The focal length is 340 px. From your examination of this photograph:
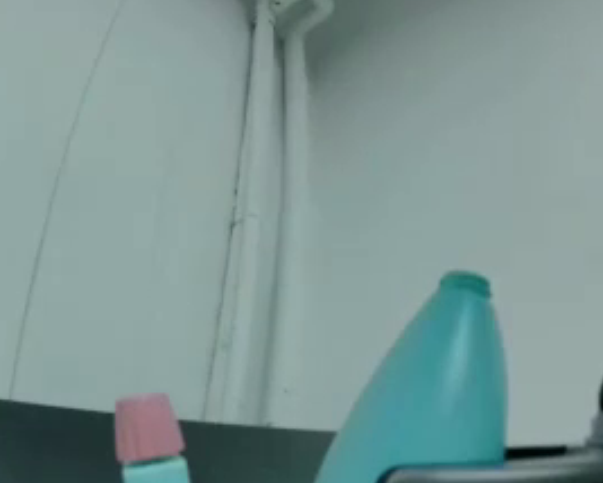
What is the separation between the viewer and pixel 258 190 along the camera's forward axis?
1.05m

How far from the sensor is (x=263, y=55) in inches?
54.05

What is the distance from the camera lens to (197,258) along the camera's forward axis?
35.36 inches

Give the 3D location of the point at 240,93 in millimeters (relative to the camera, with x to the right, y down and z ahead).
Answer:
(-186, -534, 1256)

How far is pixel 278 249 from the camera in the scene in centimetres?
115.4

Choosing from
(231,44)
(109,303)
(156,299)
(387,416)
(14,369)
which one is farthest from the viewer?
(231,44)

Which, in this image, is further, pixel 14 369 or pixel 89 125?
pixel 89 125

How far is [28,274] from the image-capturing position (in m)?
0.52

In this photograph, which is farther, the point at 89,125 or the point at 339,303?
the point at 339,303

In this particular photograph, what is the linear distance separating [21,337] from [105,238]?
0.30 m

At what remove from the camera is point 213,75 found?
3.830 feet

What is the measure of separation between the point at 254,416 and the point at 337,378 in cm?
26.1

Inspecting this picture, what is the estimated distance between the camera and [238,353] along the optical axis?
2.640 feet

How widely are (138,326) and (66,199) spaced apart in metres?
0.33

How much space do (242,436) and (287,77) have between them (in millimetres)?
1437

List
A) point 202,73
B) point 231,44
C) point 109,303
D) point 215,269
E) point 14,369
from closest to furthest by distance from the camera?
point 14,369
point 109,303
point 215,269
point 202,73
point 231,44

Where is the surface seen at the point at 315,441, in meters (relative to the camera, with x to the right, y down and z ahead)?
(0.055, 0.417, 0.677)

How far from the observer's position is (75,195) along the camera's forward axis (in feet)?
2.16

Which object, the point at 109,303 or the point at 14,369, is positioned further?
the point at 109,303

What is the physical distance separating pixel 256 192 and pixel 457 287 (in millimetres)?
899

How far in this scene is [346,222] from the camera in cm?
113.4

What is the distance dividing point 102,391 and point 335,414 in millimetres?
602

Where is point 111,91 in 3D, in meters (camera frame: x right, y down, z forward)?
(-0.447, -0.423, 0.813)
